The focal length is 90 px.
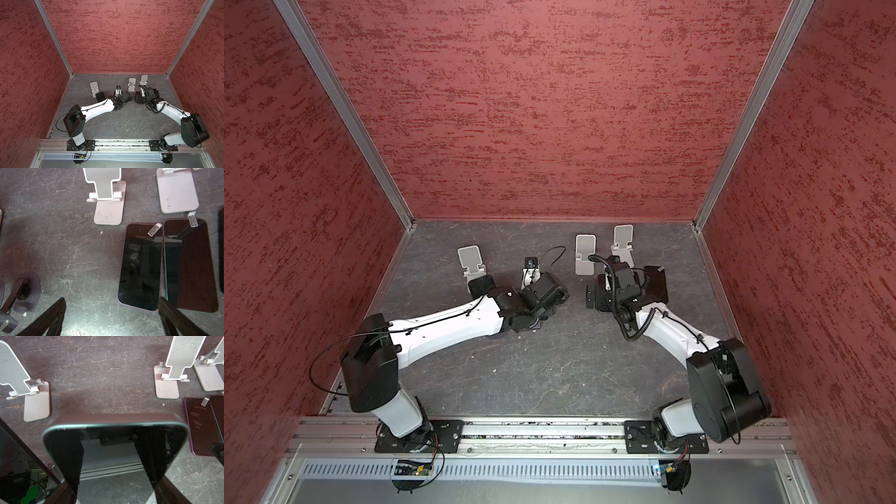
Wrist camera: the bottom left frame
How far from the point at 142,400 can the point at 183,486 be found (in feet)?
0.71

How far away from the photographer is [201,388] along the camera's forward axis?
0.28 metres

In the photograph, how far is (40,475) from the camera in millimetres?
138

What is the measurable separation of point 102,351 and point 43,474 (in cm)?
36.0

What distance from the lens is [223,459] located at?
12.1 cm

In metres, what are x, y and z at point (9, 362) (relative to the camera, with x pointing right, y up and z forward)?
(-0.205, 0.108, 0.195)

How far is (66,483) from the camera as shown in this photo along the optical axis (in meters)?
0.07

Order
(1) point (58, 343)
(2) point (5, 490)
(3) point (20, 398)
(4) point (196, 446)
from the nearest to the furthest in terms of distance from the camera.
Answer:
(2) point (5, 490), (4) point (196, 446), (3) point (20, 398), (1) point (58, 343)

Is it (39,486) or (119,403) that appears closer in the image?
(39,486)

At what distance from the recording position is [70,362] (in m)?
0.32

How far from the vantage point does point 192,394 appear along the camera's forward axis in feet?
0.90

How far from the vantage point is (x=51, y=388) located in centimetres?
29.3

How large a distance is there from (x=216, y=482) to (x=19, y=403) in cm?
53.9

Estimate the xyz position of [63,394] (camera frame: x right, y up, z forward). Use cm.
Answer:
(-14.4, 7.0, 28.5)

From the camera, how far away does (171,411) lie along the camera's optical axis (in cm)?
26.1

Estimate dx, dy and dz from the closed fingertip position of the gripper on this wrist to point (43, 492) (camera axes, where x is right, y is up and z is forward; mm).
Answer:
(-109, -55, 55)

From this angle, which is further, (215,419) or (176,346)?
(215,419)

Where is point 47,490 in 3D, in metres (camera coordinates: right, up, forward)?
(-0.099, -0.103, 0.151)

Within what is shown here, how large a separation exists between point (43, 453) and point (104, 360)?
315 millimetres

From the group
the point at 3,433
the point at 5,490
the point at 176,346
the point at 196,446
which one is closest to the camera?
the point at 3,433

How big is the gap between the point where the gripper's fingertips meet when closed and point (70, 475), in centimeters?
4.8

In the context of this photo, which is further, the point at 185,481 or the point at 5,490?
the point at 185,481

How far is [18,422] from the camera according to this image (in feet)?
0.86

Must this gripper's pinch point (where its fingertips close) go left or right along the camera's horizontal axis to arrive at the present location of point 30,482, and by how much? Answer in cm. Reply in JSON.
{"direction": "left", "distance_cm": 11.9}

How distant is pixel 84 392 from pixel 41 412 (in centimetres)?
12.5

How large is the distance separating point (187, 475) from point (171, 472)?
3.7cm

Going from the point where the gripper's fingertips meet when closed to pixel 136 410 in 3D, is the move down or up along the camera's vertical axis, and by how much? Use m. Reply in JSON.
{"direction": "up", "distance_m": 0.074}
